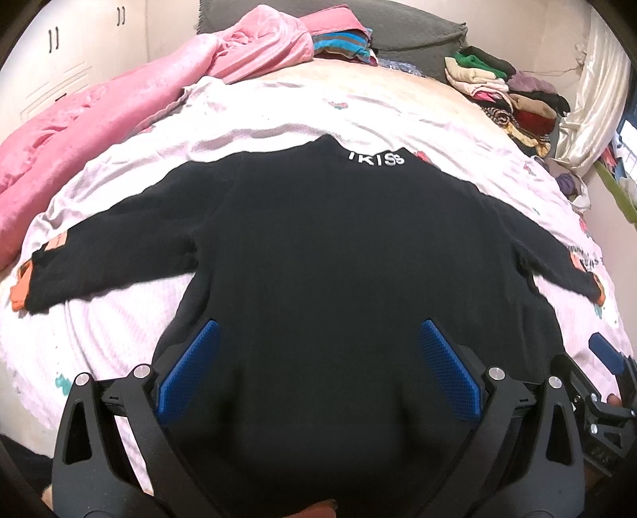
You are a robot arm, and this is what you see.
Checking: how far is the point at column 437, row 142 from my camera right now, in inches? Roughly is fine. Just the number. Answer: 18
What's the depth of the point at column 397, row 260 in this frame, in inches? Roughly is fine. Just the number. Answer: 9
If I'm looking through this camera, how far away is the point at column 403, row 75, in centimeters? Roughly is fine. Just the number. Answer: 114
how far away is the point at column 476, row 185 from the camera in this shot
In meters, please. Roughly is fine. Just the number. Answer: 0.36
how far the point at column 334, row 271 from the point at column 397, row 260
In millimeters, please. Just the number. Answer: 61
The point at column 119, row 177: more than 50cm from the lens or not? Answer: No.
